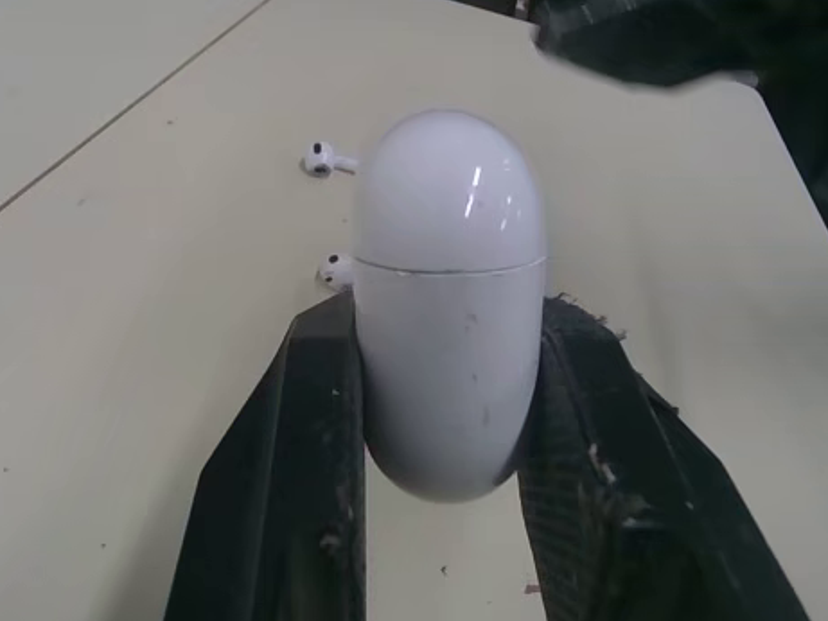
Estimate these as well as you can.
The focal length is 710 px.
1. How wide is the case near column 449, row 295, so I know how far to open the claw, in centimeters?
2.0 centimeters or so.
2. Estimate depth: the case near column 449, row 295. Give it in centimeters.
The camera is 7.0 centimeters from the case near column 449, row 295.
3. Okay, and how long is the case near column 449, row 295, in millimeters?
Around 42 millimeters, longest side.
